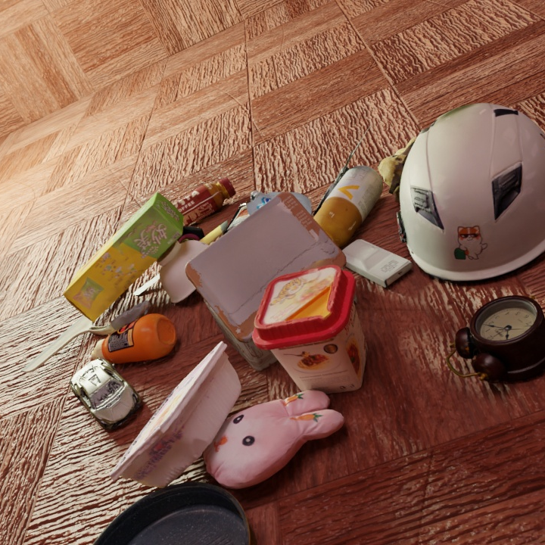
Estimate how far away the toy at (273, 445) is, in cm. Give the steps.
Edge pixels: (209, 474), (326, 394)
Actual span ≈ 15.8 cm
Apparent span = √((326 − 209)² + (474 − 394)²) = 142 px
Focal length ≈ 690 px
Depth = focal length × actual span / apparent span = 690 × 15.8 / 142 = 76.8 cm
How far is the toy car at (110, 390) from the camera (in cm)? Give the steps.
Edge pixels: (82, 367), (129, 419)
Actual span ≈ 10.1 cm
Apparent span = √((129 − 82)² + (419 − 367)²) = 70 px
Depth = focal length × actual span / apparent span = 690 × 10.1 / 70 = 99.6 cm
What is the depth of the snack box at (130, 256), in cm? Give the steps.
Edge pixels: (75, 307), (175, 206)
Actual span ≈ 23.8 cm
Apparent span = √((175 − 75)² + (307 − 206)²) = 142 px
Depth = focal length × actual span / apparent span = 690 × 23.8 / 142 = 115.6 cm
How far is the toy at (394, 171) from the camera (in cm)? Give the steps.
Edge pixels: (415, 136), (396, 198)
Actual span ≈ 10.1 cm
Apparent span = √((415 − 396)² + (198 − 136)²) = 65 px
Depth = focal length × actual span / apparent span = 690 × 10.1 / 65 = 107.2 cm
